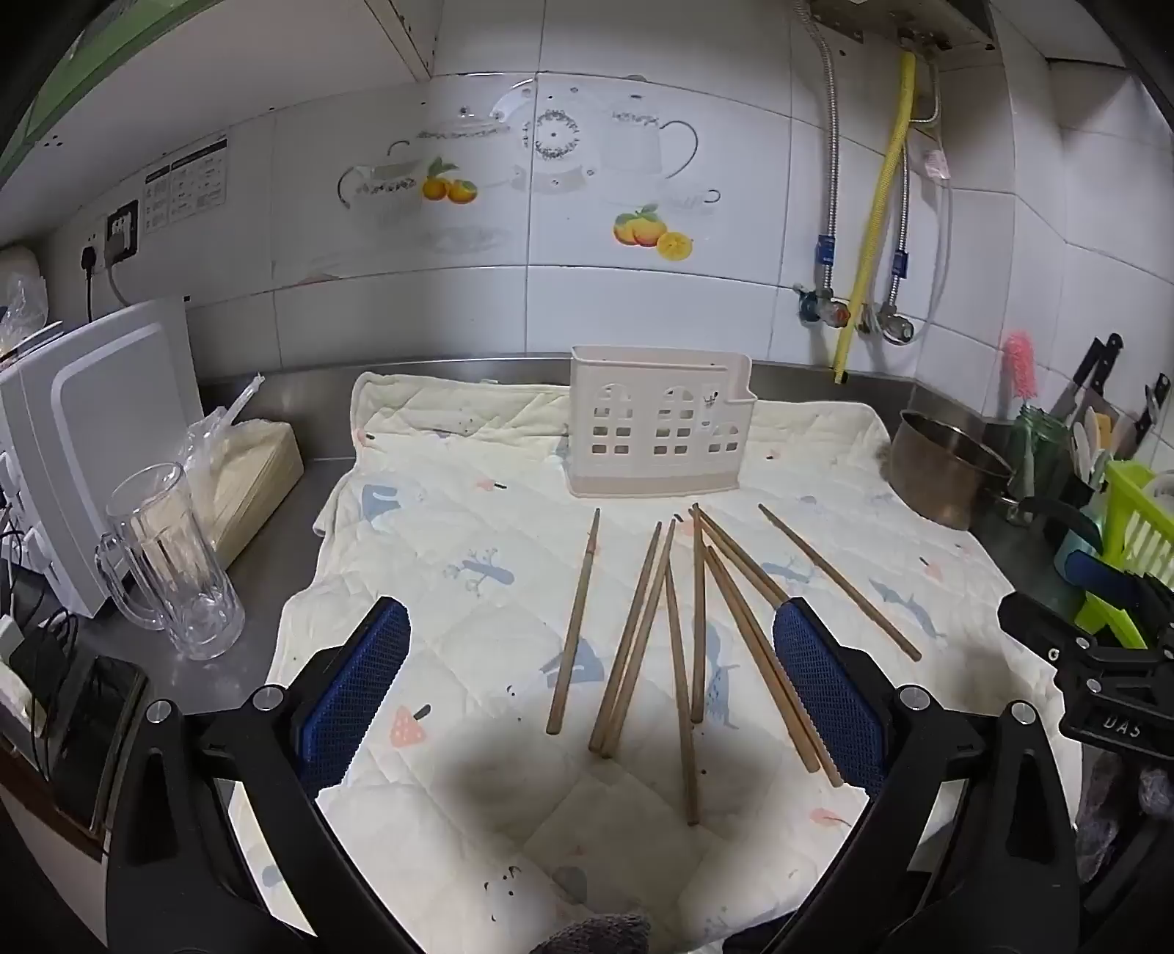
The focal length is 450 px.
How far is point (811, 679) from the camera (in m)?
0.083
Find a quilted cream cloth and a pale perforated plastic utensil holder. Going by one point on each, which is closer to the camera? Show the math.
Quilted cream cloth: at (486, 826), depth: about 17.3 cm
Pale perforated plastic utensil holder: at (658, 419), depth: about 43.2 cm
Compare the depths: 17.3 < 43.2
Closer to the camera: quilted cream cloth
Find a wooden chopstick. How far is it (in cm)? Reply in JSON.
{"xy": [841, 581], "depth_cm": 34.9}
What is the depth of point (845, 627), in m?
0.305
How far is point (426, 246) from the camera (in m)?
0.451
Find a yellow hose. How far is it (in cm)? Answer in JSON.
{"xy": [866, 266], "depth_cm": 50.1}
